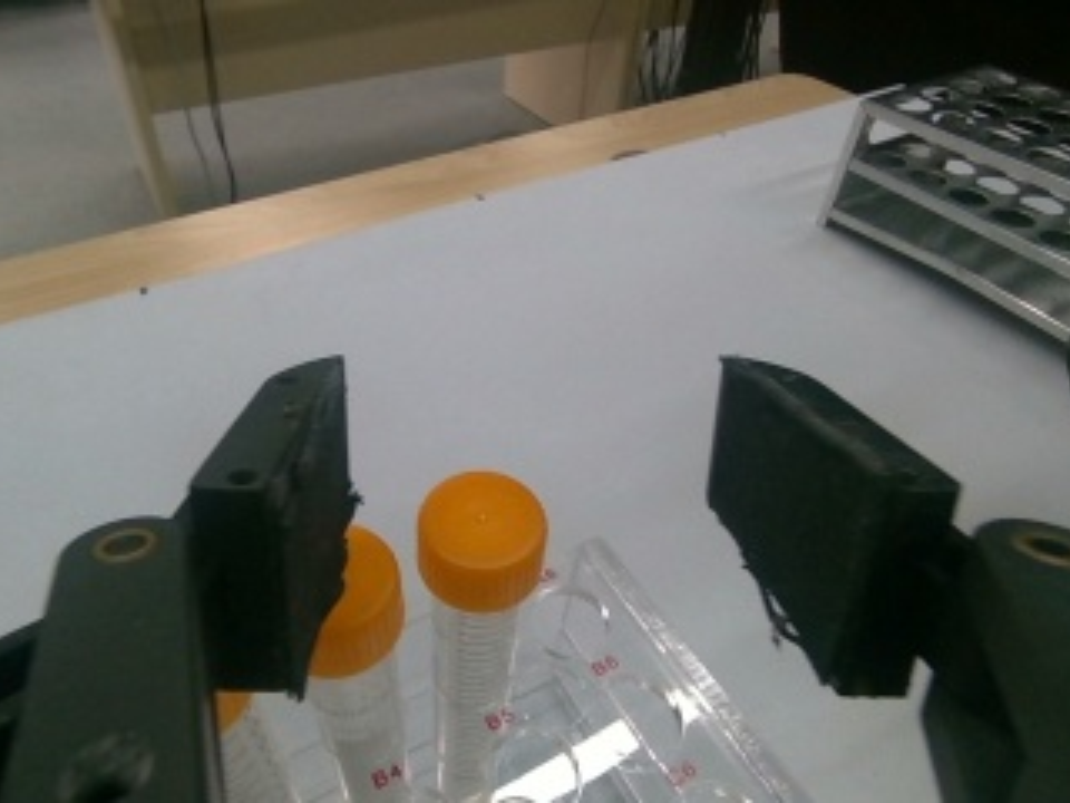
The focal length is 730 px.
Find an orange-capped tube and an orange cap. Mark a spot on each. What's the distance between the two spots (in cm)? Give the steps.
Orange-capped tube: pixel (356, 700), depth ≈ 11.7 cm
Orange cap: pixel (479, 513), depth ≈ 11.6 cm
Difference in the image plane ≈ 3.7 cm
Depth difference = 11.7 - 11.6 = 0.1 cm
Straight-line distance = √(difference in the image plane² + depth difference²) = √(3.7² + 0.1²) = 3.7 cm
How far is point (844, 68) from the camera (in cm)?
125.7
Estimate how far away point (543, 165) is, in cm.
51.7
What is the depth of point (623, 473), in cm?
28.3
